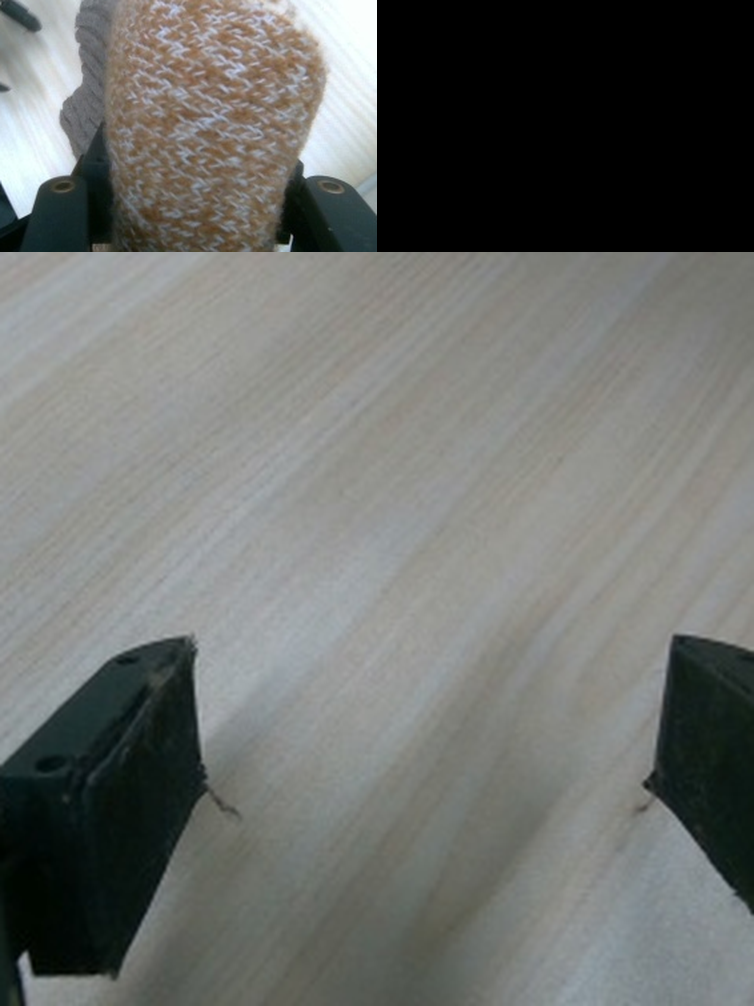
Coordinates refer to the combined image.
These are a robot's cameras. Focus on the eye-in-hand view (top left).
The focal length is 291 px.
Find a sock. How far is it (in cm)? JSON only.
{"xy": [209, 123], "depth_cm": 6.4}
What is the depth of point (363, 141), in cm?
26.7
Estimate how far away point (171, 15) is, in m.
0.065
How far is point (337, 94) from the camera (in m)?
0.277
